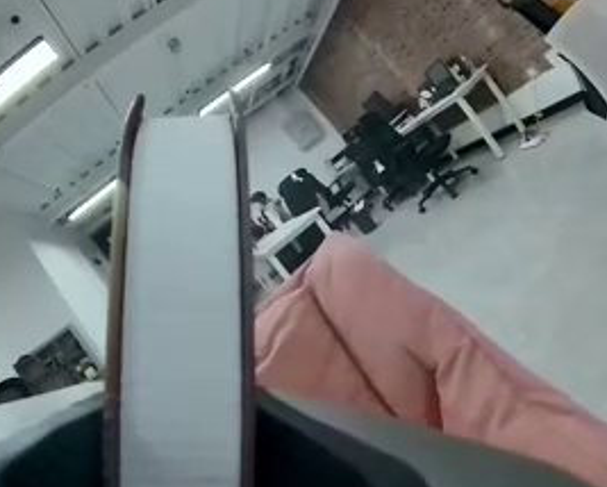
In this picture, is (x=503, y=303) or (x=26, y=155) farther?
(x=26, y=155)

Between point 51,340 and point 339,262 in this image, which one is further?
point 51,340

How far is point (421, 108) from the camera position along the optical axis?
4.34 m

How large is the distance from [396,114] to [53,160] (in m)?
4.51

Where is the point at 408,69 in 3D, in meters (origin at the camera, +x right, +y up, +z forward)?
(1.452, 2.192, 4.283)

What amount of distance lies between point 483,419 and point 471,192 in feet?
11.14

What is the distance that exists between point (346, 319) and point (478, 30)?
386.4cm

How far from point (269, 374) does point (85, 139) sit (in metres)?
3.87

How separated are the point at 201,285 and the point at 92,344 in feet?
13.33

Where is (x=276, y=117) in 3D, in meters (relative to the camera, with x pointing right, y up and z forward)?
(-0.376, 2.048, 5.410)

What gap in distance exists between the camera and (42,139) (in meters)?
2.63

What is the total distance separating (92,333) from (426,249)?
3599mm

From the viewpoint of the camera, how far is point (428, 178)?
13.937 ft

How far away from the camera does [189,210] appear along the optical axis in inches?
3.29

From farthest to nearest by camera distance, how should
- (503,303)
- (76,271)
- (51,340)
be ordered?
(76,271) > (51,340) > (503,303)

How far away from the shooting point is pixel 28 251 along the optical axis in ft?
10.20

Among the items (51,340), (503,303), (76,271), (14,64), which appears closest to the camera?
(14,64)

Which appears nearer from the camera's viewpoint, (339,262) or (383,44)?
(339,262)

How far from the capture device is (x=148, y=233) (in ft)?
0.26

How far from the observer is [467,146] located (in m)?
4.31

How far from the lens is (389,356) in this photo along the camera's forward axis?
0.58 meters

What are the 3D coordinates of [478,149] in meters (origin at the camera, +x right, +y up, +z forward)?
(2.169, 1.091, 4.147)

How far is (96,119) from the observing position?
10.264 feet
